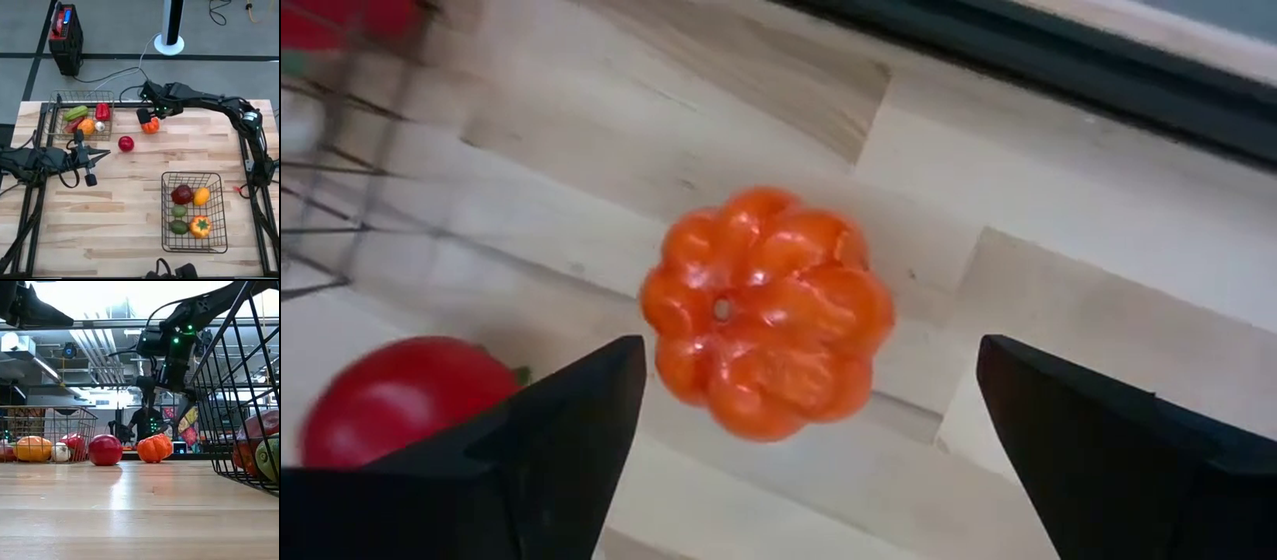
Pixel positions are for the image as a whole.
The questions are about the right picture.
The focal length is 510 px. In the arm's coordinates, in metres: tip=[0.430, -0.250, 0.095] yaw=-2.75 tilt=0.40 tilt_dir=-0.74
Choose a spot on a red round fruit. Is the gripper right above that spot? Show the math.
Red round fruit: at (396, 400)
Where the gripper would land: (834, 342)
Error right in the image ≈ -0.143 m
Error up in the image ≈ -0.023 m
Image right, in the arm's axes = (cos(yaw), sin(yaw)) = (cos(-2.75), sin(-2.75)) = (-0.924, -0.382)
Image up, in the arm's axes = (-sin(yaw), cos(yaw)) = (0.382, -0.924)
Move = error right · image right + error up · image up = -0.143 · (-0.924, -0.382) + (-0.023) · (0.382, -0.924) = (0.123, 0.076) m
Target = tip + move = (0.430, -0.250) + (0.123, 0.076) = (0.553, -0.174) m
Distance to move = √(0.123² + 0.076²) = 0.145 m
Lined up (within 0.02 m)? 0.145 ≥ 0.02, so no
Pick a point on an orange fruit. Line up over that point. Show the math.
Orange fruit: at (767, 311)
Where the gripper would land: (834, 342)
Error right in the image ≈ -0.019 m
Error up in the image ≈ 0.008 m
Image right, in the arm's axes = (cos(yaw), sin(yaw)) = (cos(-2.75), sin(-2.75)) = (-0.924, -0.382)
Image up, in the arm's axes = (-sin(yaw), cos(yaw)) = (0.382, -0.924)
Move = error right · image right + error up · image up = -0.019 · (-0.924, -0.382) + 0.008 · (0.382, -0.924) = (0.021, 0.000) m
Target = tip + move = (0.430, -0.250) + (0.021, 0.000) = (0.451, -0.250) m
Distance to move = √(0.021² + 0.000²) = 0.021 m
Lined up before the move (within 0.02 m)? 0.021 ≥ 0.02, so no
